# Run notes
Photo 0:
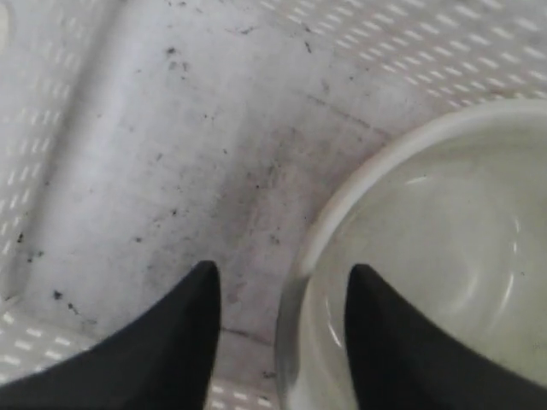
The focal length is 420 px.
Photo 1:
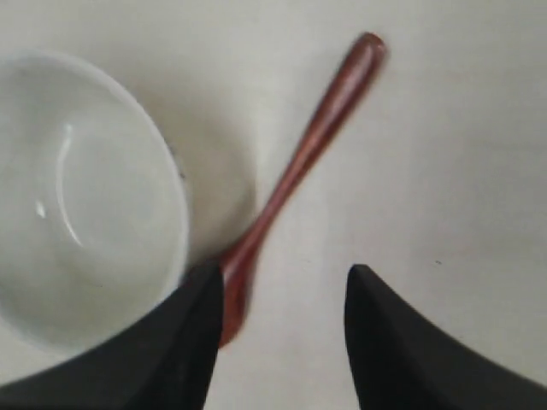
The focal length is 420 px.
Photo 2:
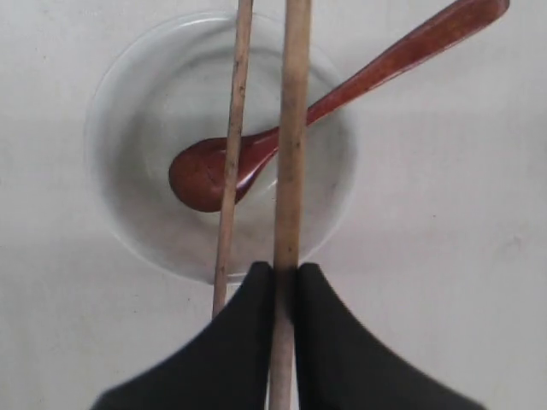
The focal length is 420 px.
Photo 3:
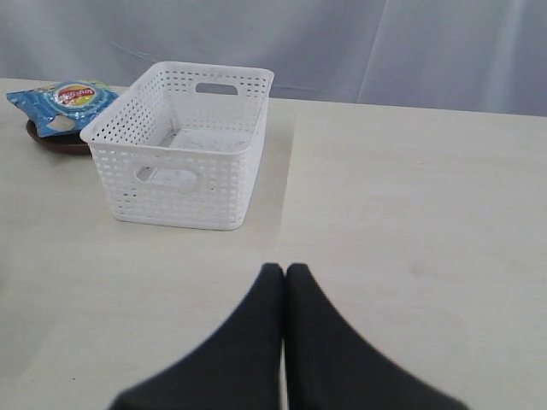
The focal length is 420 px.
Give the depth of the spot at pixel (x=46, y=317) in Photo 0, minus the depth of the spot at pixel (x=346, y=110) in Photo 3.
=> -19.3 in
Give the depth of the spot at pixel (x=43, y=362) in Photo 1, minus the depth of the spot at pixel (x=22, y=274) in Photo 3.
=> -3.2 in
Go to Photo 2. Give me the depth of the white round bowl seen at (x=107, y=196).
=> 7.5 in
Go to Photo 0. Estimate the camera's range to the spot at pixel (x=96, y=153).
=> 5.5 in
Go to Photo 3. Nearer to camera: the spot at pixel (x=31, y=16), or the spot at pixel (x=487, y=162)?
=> the spot at pixel (x=487, y=162)
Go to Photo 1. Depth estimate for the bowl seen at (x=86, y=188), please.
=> 9.2 in
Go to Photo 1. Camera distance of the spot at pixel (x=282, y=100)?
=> 7.9 in
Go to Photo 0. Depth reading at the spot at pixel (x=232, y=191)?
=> 5.9 in
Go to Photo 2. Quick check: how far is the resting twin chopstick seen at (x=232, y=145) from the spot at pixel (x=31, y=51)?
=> 4.5 in
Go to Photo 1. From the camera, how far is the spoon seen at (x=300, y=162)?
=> 7.8 in
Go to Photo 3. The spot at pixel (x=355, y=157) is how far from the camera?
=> 20.5 in
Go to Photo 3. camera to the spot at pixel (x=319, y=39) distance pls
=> 35.4 in
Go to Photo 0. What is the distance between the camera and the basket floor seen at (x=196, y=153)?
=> 5.8 in
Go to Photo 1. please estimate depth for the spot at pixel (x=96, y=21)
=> 8.7 in
